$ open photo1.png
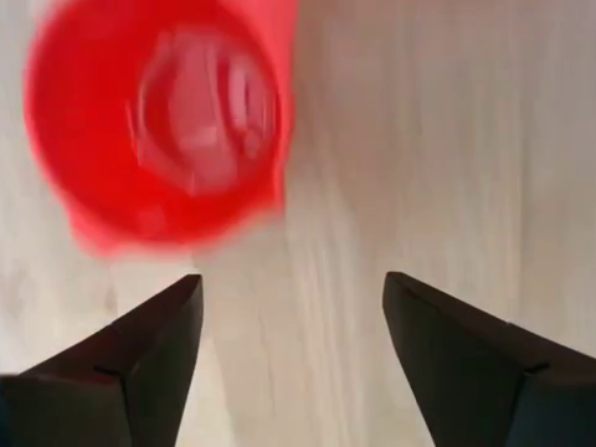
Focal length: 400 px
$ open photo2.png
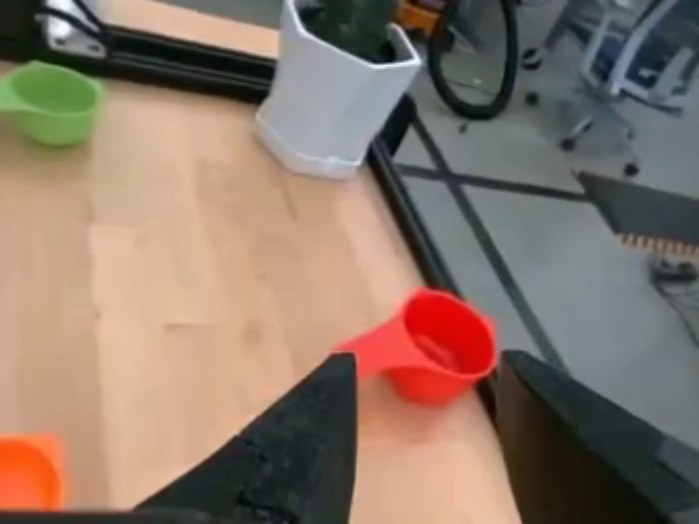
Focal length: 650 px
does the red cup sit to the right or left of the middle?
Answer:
right
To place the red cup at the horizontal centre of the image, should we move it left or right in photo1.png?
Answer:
right
